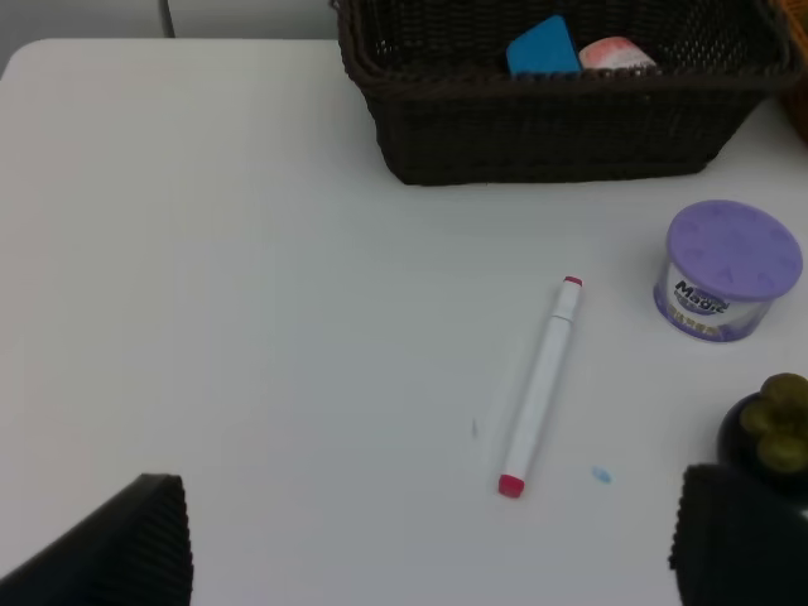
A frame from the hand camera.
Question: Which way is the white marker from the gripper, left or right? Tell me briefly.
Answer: Relative to my fingers, the white marker is on my right.

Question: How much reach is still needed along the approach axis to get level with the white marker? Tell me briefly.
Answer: Along the tool axis, the white marker sits beyond the tool tip by 326 millimetres.

